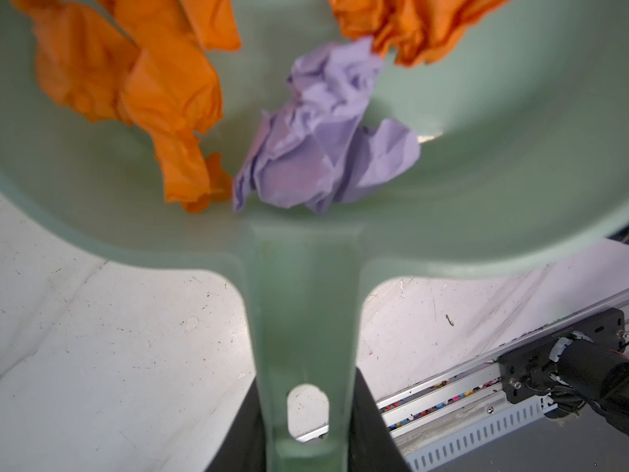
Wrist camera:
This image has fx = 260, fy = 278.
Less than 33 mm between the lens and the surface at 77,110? Nope.
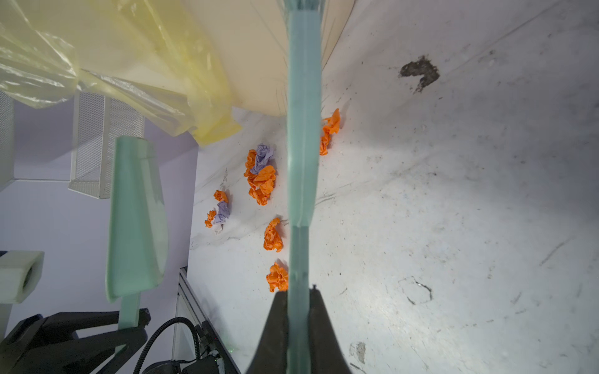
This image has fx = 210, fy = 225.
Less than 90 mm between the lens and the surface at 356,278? Nope.
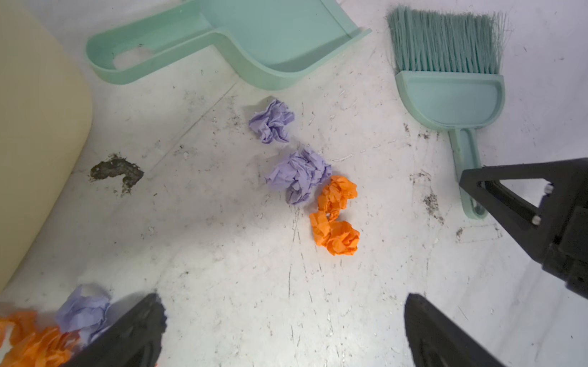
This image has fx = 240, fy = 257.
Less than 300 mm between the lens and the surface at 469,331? Yep.
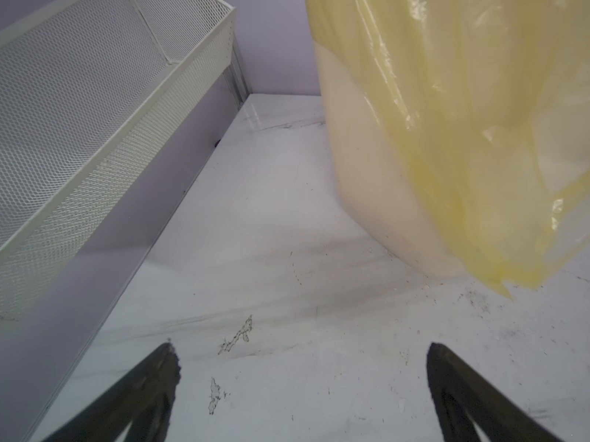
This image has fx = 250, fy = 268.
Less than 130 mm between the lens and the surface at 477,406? Yep.
